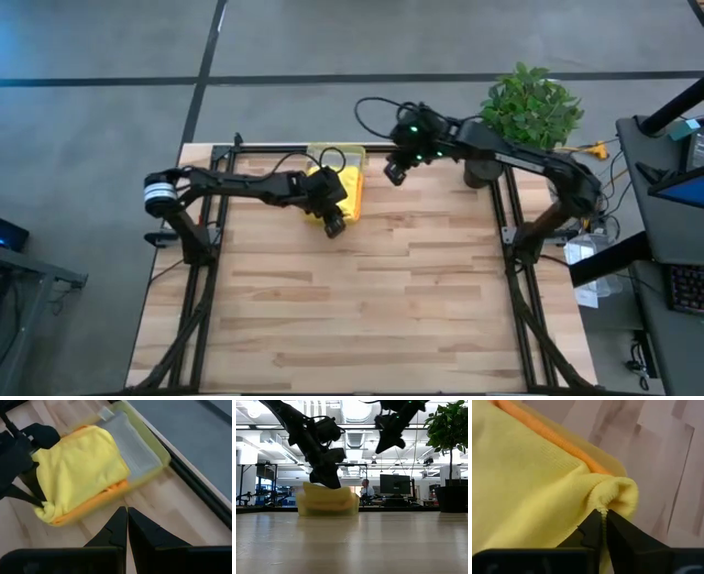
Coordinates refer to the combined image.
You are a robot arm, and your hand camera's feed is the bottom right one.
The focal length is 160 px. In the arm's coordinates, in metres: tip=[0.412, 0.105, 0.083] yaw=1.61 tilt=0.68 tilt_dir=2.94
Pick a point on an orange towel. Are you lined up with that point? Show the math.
Orange towel: pixel (544, 431)
Spot straight below the gripper: (586, 524)
Gap right in the picture ≈ -0.047 m
Gap up in the picture ≈ 0.072 m
Picture right, in the arm's axes = (cos(yaw), sin(yaw)) = (cos(1.61), sin(1.61)) = (-0.039, 0.999)
Picture up, in the arm's axes = (-sin(yaw), cos(yaw)) = (-0.999, -0.039)
Move = gap right × picture right + gap up × picture up = -0.047 × (-0.039, 0.999) + 0.072 × (-0.999, -0.039) = (-0.070, -0.050) m
Goal = tip + move = (0.412, 0.105) + (-0.070, -0.050) = (0.342, 0.055) m
Length of the move = √((-0.070)² + (-0.050)²) = 0.086 m
Lined up (within 0.02 m)? 0.086 ≥ 0.02, so no
